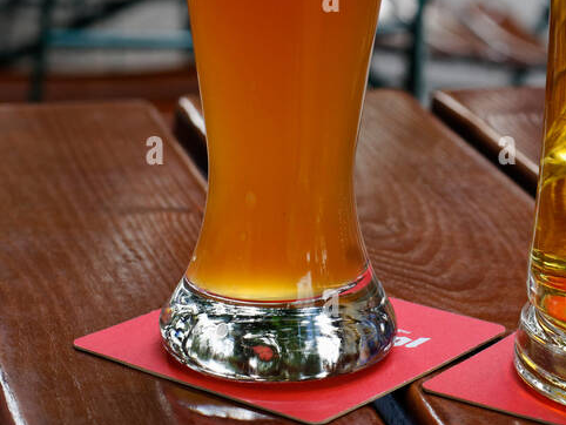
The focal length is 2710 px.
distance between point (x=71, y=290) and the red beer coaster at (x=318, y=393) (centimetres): 10.8
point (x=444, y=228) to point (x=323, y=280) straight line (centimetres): 12.3
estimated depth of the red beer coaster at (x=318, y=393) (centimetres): 77.3
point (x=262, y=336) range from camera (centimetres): 78.5
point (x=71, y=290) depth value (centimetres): 84.0
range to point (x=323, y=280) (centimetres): 80.4
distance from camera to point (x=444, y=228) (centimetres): 92.3
